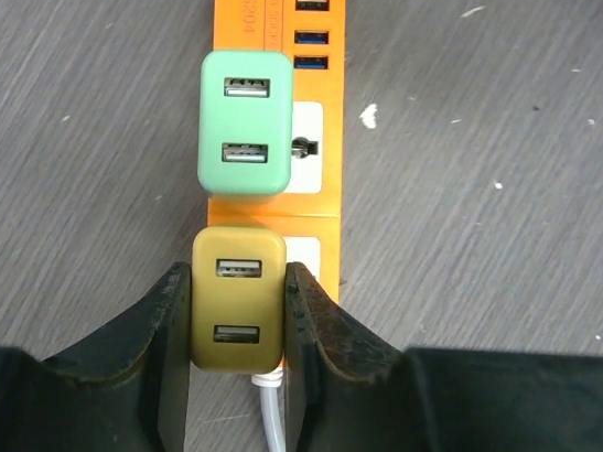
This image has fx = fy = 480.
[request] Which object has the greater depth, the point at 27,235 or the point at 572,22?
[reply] point at 572,22
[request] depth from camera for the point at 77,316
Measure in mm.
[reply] 194
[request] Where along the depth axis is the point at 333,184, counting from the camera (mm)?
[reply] 170
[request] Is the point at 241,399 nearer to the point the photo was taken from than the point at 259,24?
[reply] no
